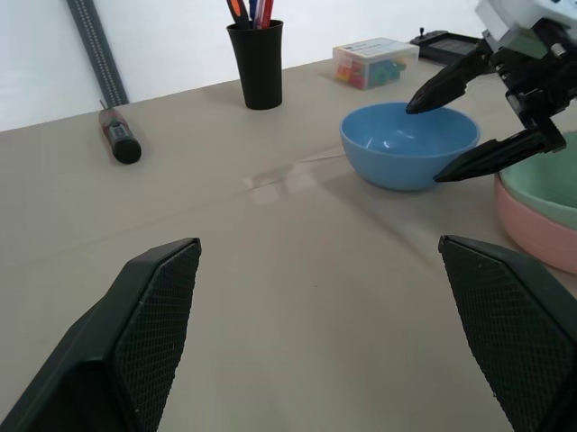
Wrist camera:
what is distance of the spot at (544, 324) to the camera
About 6.2 cm.
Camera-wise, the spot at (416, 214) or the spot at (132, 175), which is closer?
The spot at (416, 214).
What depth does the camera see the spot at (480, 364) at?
About 8.3 cm.
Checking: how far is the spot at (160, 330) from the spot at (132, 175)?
About 42.9 cm.
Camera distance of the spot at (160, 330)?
About 7.2 cm.
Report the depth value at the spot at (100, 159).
About 50.1 cm.
